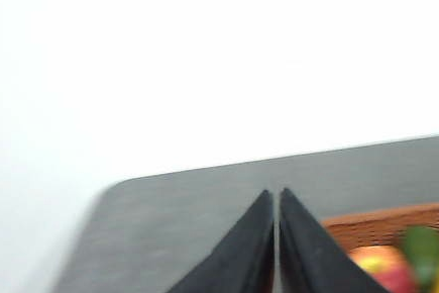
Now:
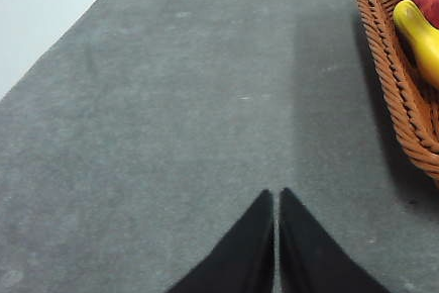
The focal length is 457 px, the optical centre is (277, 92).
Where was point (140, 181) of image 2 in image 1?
out of view
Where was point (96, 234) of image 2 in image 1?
out of view
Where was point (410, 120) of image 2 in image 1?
out of view
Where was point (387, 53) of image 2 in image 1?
out of view
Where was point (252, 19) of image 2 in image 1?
hidden
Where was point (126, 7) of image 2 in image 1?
[108, 242]
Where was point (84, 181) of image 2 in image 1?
out of view
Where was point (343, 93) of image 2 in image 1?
out of view
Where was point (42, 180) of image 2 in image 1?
out of view
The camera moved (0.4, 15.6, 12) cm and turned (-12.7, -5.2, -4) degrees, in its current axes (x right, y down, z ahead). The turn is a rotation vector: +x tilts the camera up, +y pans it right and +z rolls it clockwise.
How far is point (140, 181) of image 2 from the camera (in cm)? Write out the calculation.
Same point in image 1: out of view, so can't triangulate
Depth ≈ 30.6 cm
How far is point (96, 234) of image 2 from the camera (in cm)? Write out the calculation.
Same point in image 1: out of view, so can't triangulate
Depth ≈ 27.2 cm
